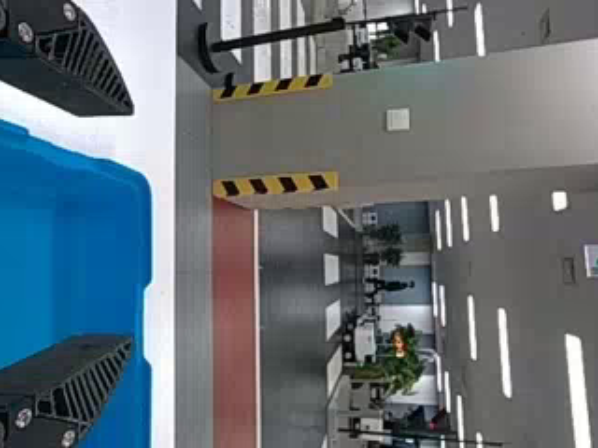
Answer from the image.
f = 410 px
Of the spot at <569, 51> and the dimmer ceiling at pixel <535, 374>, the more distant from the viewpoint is the dimmer ceiling at pixel <535, 374>.
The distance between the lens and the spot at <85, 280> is 0.4 meters.
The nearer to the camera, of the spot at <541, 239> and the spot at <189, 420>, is the spot at <189, 420>.
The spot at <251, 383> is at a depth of 3.2 meters.
